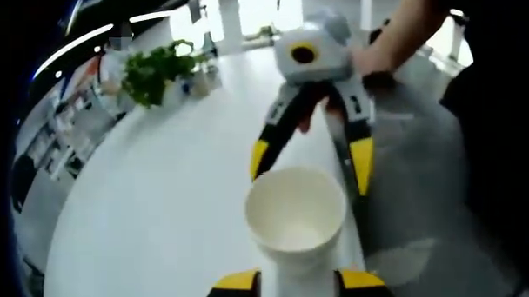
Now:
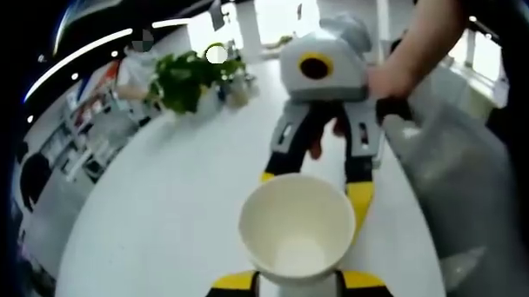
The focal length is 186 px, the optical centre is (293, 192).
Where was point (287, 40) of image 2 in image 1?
[267, 30]
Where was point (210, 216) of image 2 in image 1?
[157, 194]
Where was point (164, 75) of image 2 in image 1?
[133, 72]
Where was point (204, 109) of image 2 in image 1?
[168, 102]
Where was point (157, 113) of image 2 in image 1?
[131, 107]
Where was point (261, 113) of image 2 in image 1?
[217, 102]
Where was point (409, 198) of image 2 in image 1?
[334, 172]
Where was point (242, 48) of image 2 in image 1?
[221, 39]
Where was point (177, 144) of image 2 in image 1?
[144, 135]
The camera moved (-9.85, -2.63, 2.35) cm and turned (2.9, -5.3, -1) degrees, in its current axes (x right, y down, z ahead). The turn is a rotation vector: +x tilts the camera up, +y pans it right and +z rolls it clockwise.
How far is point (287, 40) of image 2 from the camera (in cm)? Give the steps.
Match in image 1: (267, 30)
Lens distortion: too large to triangulate
Depth by eye ~ 279.7 cm
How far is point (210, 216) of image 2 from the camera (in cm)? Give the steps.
Match in image 1: (157, 194)
Lens distortion: too large to triangulate
Depth by eye ~ 29.8 cm
